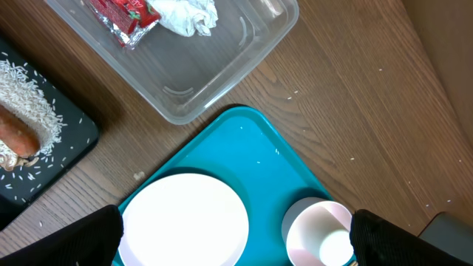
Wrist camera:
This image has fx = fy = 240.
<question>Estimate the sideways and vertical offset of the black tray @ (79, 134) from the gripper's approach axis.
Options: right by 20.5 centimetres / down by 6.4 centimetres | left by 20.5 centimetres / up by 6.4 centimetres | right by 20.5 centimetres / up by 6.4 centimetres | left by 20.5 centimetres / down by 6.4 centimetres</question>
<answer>left by 20.5 centimetres / down by 6.4 centimetres</answer>
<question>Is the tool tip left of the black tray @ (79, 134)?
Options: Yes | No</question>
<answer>No</answer>
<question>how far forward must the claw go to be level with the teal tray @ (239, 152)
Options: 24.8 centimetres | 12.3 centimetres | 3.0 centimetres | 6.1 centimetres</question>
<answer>24.8 centimetres</answer>
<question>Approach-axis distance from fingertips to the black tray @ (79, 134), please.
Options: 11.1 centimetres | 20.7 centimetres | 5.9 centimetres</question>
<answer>20.7 centimetres</answer>
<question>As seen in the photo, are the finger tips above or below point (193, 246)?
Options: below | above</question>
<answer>above</answer>
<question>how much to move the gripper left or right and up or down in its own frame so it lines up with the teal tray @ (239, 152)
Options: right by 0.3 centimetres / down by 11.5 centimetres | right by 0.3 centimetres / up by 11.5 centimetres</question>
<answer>right by 0.3 centimetres / down by 11.5 centimetres</answer>
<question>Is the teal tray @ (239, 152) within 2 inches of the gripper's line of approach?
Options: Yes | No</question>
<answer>No</answer>
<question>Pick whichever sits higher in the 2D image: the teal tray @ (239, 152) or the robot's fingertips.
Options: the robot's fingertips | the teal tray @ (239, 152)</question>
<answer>the teal tray @ (239, 152)</answer>
